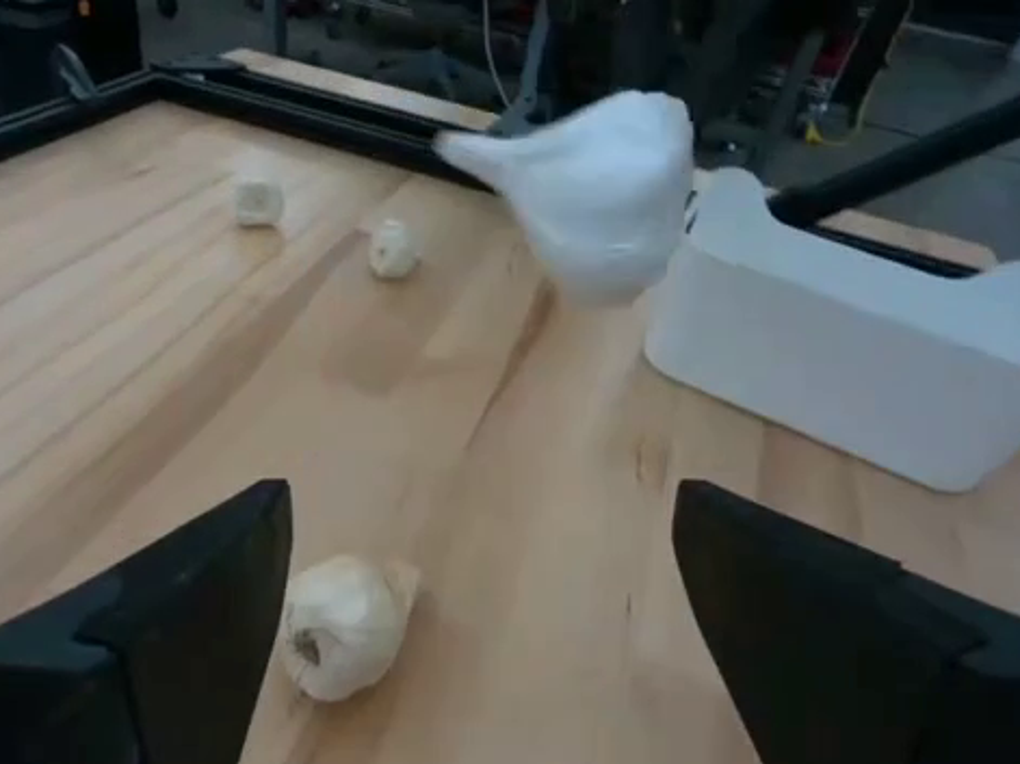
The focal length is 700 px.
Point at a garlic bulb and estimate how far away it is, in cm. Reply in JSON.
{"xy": [349, 598], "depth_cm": 21.5}
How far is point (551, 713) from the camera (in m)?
0.24
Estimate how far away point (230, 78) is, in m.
0.63
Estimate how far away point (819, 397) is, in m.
0.35
